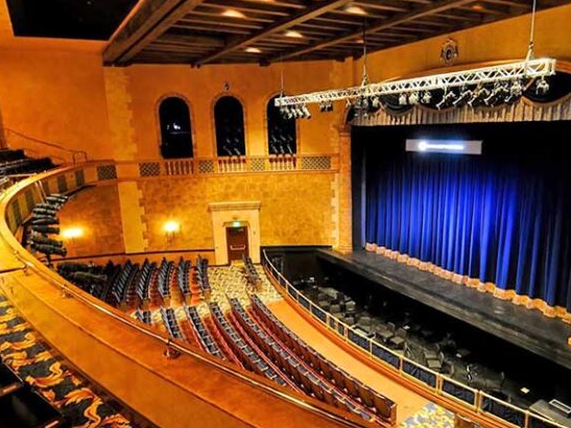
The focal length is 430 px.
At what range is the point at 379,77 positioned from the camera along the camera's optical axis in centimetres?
1143

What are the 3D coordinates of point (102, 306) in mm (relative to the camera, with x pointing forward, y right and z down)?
(2536, -1062, 539)

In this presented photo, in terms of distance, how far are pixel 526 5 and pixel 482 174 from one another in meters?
3.85

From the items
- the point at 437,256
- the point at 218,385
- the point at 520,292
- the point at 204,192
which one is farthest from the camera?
the point at 204,192

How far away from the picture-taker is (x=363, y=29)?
873cm

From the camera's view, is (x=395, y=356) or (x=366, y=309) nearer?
(x=395, y=356)

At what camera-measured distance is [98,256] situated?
13.5 metres

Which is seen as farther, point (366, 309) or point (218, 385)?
point (366, 309)

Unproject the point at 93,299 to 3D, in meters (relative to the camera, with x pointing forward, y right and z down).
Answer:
(2.66, -1.17, 0.52)

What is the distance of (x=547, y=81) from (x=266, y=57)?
750 centimetres

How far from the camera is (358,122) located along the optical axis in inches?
486

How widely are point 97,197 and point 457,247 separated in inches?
415

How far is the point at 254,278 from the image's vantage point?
1233cm

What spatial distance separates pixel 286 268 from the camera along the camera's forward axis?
550 inches

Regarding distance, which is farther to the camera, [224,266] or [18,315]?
[224,266]

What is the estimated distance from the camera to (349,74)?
40.8 feet

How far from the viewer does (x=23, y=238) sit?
24.3ft

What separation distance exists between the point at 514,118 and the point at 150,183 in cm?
1009

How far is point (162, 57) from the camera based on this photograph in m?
12.4

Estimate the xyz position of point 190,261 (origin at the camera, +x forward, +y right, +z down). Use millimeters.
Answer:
(14043, -3064, 1541)

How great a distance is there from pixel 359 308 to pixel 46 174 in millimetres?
8381

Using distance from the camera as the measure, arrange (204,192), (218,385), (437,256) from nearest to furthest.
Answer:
(218,385) → (437,256) → (204,192)

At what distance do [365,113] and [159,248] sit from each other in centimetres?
765
